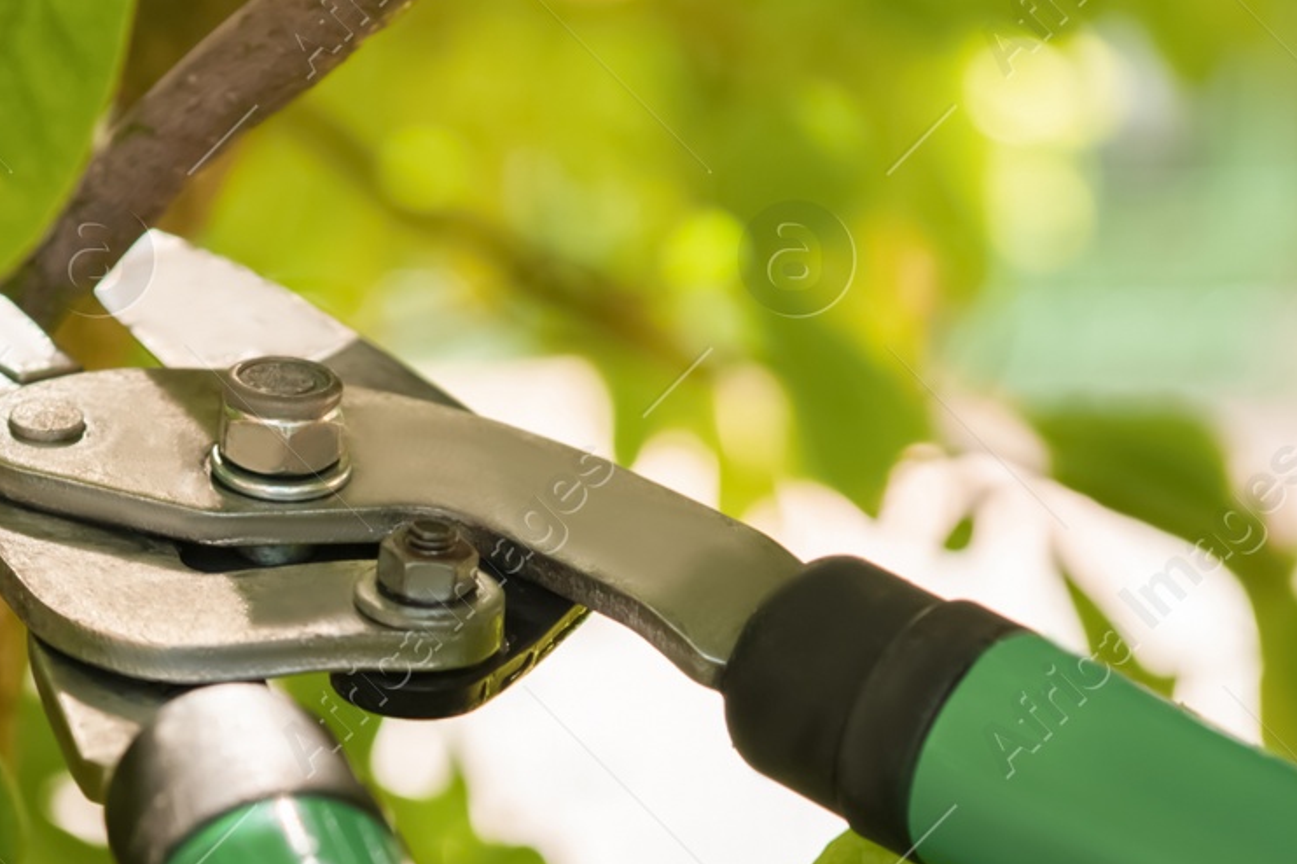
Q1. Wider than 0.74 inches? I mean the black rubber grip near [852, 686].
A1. Yes

